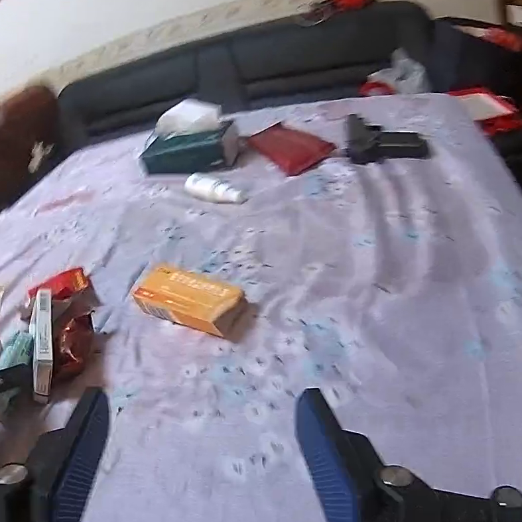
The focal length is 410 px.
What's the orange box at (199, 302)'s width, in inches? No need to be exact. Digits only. 2
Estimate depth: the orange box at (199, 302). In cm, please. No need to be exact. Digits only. 34
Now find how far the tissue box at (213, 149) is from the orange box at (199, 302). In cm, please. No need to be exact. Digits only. 31
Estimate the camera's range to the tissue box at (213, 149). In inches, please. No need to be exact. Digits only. 22
